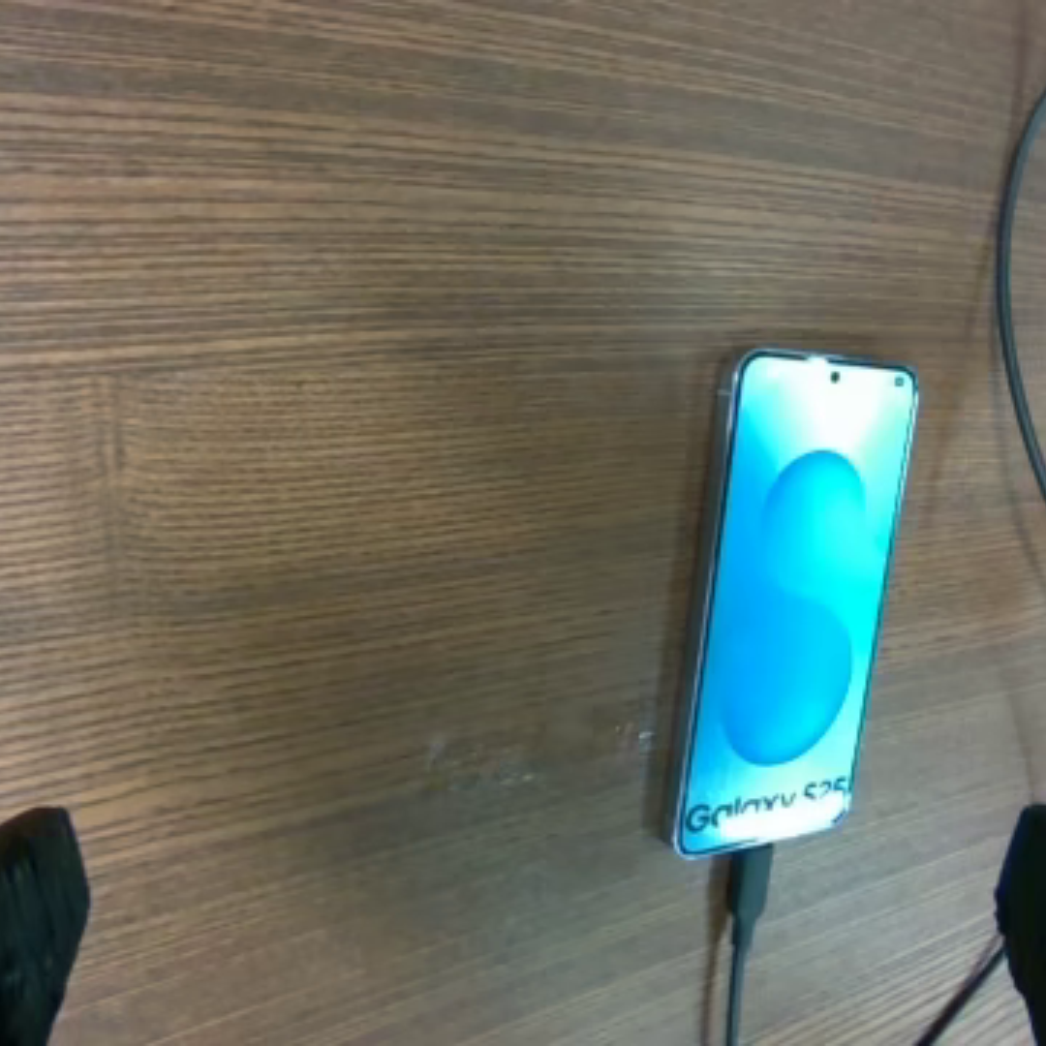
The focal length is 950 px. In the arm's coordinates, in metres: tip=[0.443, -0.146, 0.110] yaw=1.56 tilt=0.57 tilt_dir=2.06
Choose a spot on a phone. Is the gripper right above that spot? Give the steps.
Phone: pixel (815, 431)
Spot straight below the gripper: (261, 580)
Gap right in the picture ~ 0.151 m
Gap up in the picture ~ 0.027 m
Picture right, in the arm's axes = (cos(yaw), sin(yaw)) = (cos(1.56), sin(1.56)) = (0.011, 1.000)
Picture up, in the arm's axes = (-sin(yaw), cos(yaw)) = (-1.000, 0.011)
Move = gap right * picture right + gap up * picture up = 0.151 * (0.011, 1.000) + 0.027 * (-1.000, 0.011) = (-0.025, 0.151) m
Target = tip + move = (0.443, -0.146) + (-0.025, 0.151) = (0.418, 0.005) m
Distance to move = sqrt((-0.025)**2 + 0.151**2) = 0.153 m
Lined up (within 0.02 m)? 0.153 >= 0.02, so no
